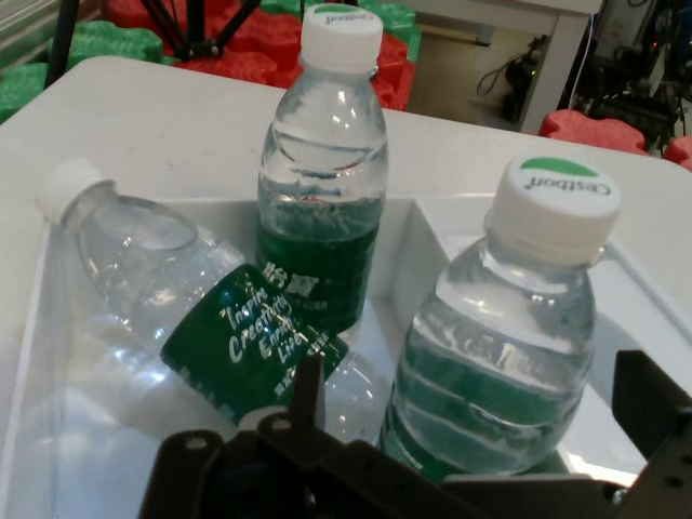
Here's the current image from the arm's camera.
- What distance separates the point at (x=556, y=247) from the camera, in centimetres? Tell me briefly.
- The distance from the camera to the point at (x=556, y=247) is 17.3 cm.
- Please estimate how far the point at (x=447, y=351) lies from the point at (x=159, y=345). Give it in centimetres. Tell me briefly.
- Going straight from the point at (x=447, y=351) to the point at (x=159, y=345) covers 13.8 cm.
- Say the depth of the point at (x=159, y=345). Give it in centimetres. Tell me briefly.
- From where the picture was taken, the point at (x=159, y=345) is about 28.1 cm away.
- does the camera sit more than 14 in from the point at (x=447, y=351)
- No
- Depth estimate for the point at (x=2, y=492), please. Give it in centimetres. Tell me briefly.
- The distance between the lens and the point at (x=2, y=492) is 19.8 cm.
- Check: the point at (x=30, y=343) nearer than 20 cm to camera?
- No
